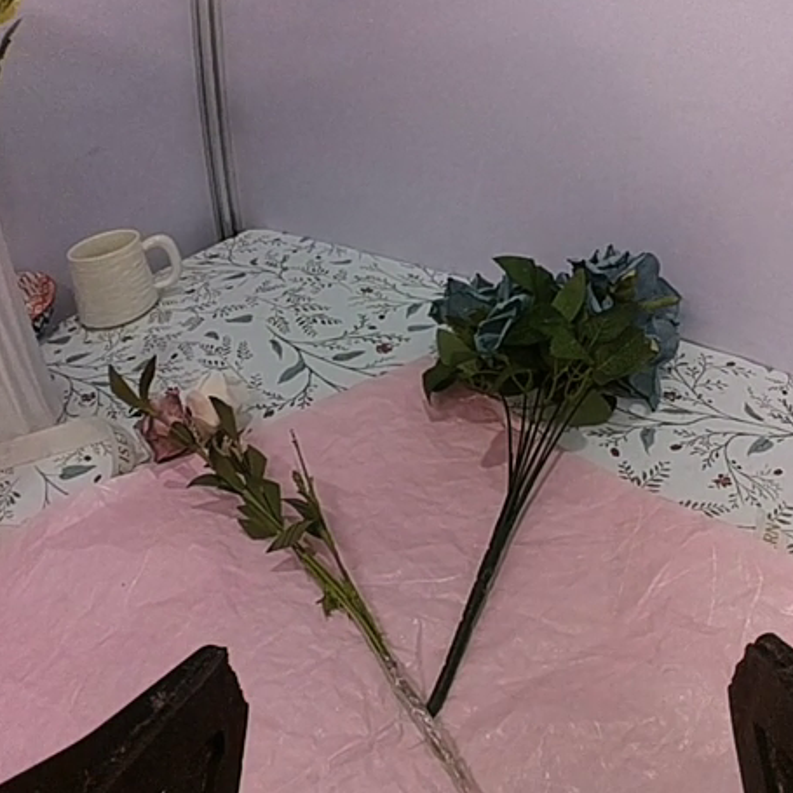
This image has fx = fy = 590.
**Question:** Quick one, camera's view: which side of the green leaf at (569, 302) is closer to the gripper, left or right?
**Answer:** left

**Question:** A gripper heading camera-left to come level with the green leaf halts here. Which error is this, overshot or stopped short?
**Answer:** overshot

